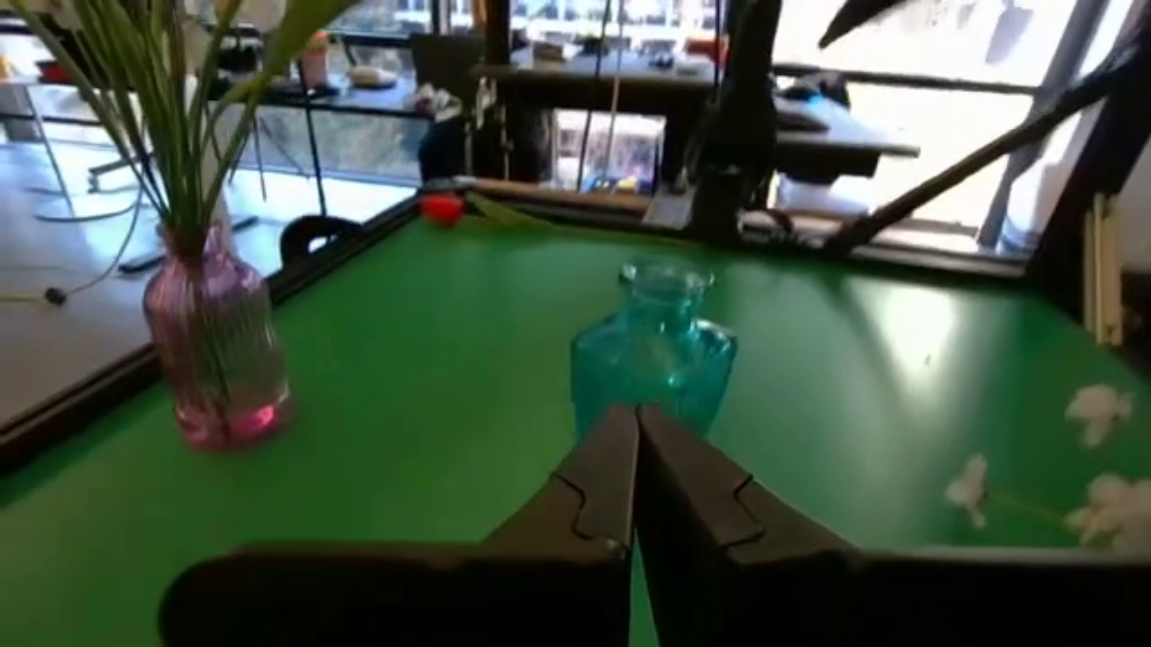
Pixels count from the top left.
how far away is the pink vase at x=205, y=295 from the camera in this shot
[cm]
About 30.7cm from the camera.
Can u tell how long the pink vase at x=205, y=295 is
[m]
About 0.111m, I think.
